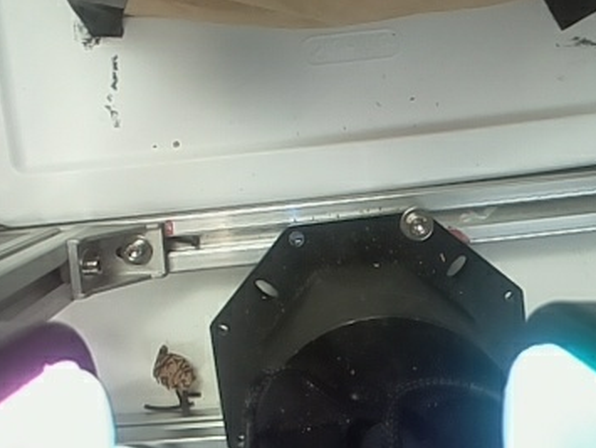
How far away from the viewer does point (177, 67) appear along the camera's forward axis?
0.923 feet

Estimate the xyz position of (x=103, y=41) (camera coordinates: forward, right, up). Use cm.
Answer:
(28.0, -10.3, 9.5)

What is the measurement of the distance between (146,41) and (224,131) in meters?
0.063

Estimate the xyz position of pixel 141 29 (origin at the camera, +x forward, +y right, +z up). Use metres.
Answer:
(0.279, -0.082, 0.101)

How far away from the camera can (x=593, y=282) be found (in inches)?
11.25

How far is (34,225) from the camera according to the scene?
0.290 metres

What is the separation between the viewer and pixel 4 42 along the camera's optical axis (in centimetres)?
28.1

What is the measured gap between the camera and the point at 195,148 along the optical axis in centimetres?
28.4

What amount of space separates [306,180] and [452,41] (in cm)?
10.5

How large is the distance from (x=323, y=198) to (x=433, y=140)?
6.4 cm

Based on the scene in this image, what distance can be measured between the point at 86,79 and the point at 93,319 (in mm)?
126

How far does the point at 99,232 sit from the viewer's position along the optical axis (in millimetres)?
281

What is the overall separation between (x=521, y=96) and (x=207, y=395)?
0.222 metres

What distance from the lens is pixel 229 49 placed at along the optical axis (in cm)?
28.1

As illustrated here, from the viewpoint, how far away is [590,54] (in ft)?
0.914

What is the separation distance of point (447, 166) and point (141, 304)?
0.566ft

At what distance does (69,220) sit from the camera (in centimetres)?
28.7

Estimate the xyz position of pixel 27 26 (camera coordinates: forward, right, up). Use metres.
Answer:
(0.280, -0.145, 0.105)
